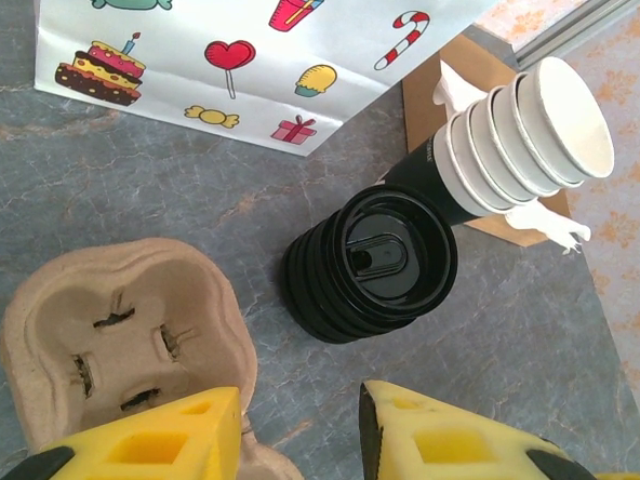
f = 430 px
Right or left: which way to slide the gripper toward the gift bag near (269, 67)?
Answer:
Left, judging by the image.
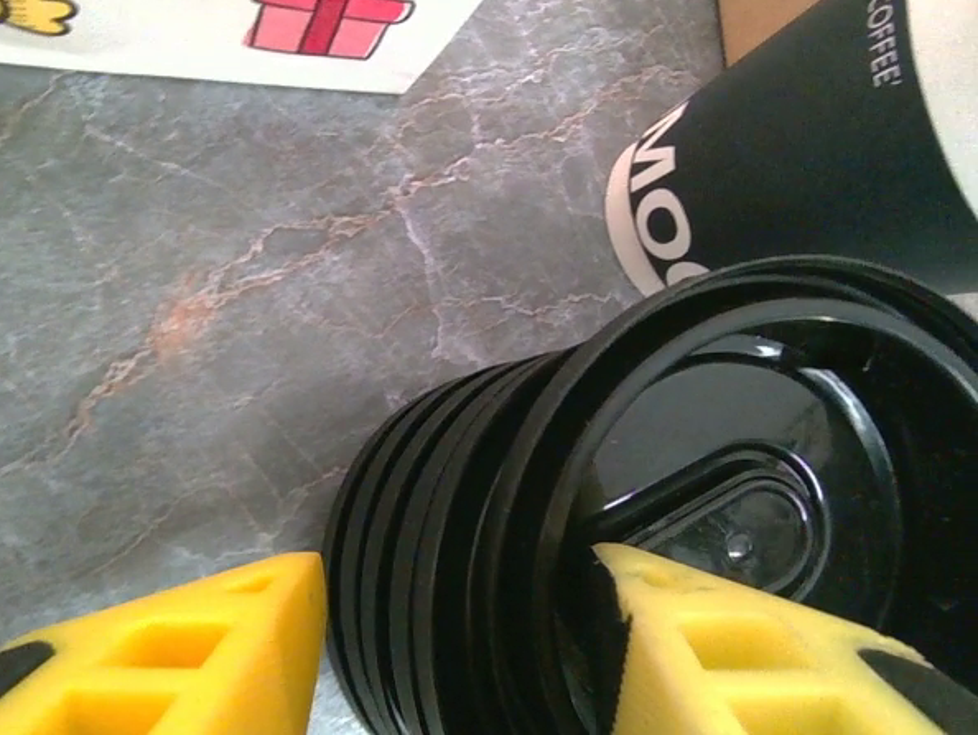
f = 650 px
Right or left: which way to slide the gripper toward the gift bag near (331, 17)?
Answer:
Left, judging by the image.
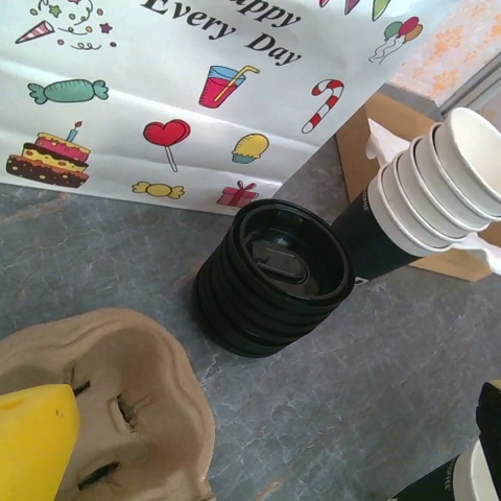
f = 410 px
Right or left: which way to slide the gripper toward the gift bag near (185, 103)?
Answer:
Left, judging by the image.
